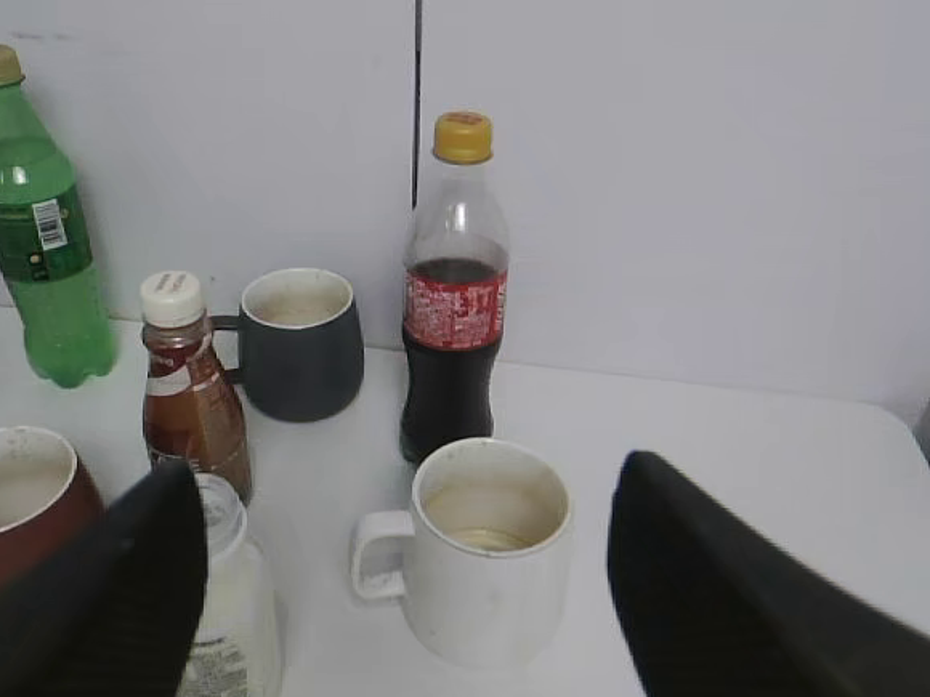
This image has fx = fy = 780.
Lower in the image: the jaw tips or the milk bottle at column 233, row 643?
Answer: the milk bottle at column 233, row 643
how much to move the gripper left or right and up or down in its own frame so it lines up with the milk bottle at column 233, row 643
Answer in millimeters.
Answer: 71 mm to the left and 167 mm down
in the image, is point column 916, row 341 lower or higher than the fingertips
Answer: higher
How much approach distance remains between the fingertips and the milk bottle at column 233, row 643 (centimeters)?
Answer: 14.7 cm
